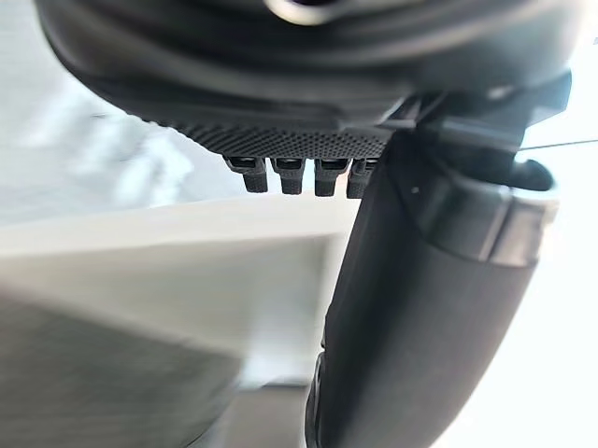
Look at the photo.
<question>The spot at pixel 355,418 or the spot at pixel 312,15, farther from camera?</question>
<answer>spot at pixel 355,418</answer>
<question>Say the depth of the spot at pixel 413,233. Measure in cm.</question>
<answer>4.5</answer>
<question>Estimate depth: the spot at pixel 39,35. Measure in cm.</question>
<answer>60.5</answer>
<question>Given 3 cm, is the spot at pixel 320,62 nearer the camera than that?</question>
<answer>no</answer>
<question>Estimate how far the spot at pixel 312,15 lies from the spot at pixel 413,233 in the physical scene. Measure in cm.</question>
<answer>3.5</answer>
